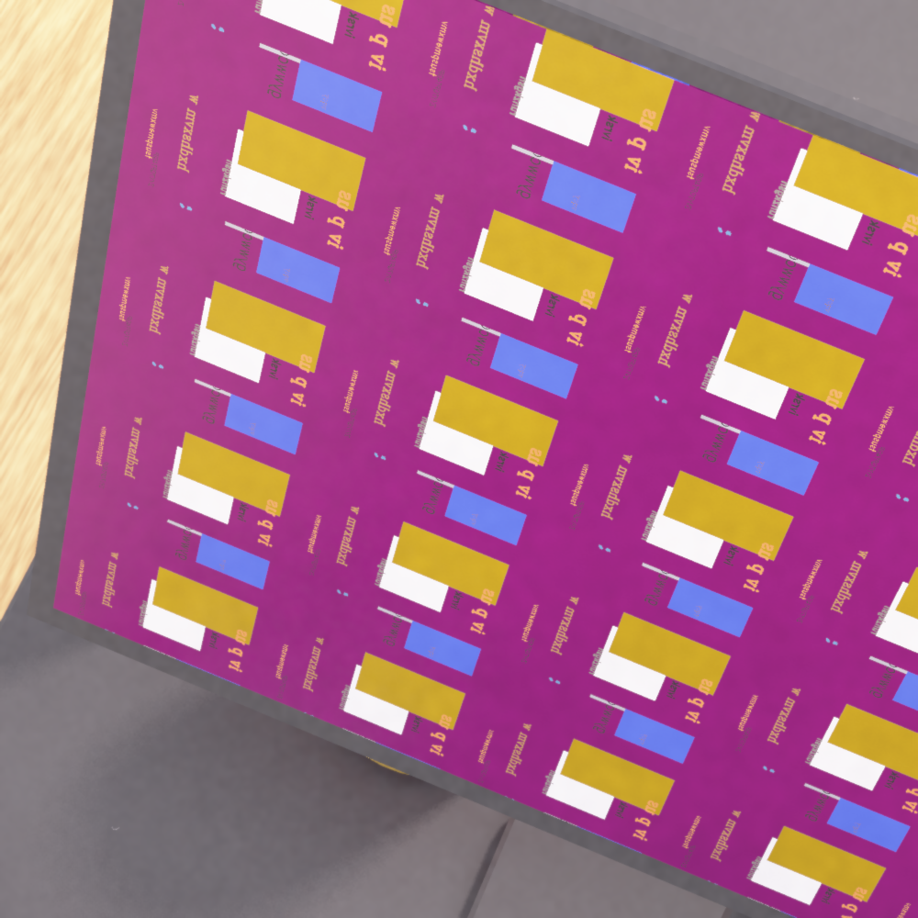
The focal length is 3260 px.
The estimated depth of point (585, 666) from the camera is 1.005 metres.
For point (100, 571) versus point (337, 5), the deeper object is point (100, 571).
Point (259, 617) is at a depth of 1.047 metres.
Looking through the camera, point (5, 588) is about 2.276 metres away.
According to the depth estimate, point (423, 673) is 1.038 metres from the camera.
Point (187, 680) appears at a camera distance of 1.089 metres.
